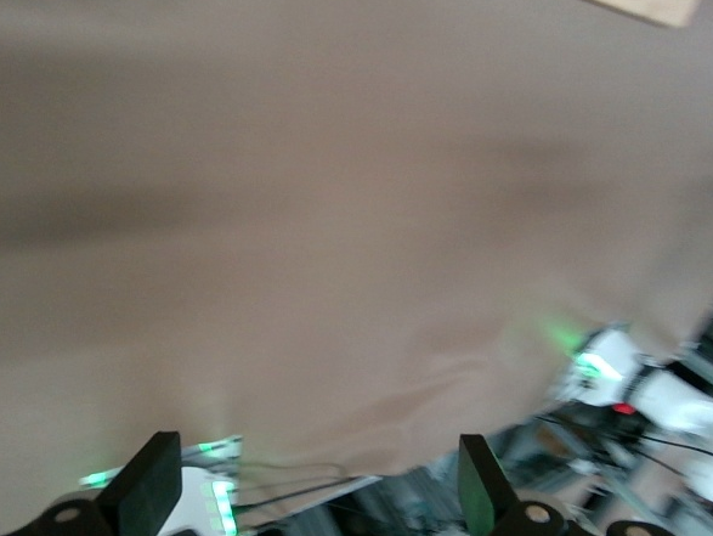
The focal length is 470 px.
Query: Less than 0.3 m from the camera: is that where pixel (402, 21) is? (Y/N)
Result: N
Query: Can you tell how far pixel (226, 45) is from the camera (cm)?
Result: 40.4 cm
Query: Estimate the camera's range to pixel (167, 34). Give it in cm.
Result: 37.8 cm
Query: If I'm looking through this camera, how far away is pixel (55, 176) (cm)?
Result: 39.1 cm
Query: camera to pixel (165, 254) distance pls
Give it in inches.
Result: 18.8 in
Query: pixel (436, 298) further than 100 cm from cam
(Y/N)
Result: N
